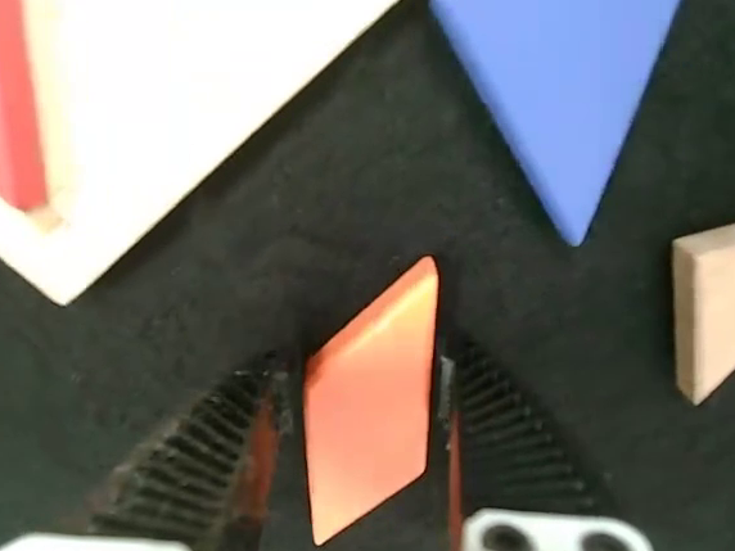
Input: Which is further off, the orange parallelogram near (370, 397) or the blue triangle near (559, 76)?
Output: The orange parallelogram.
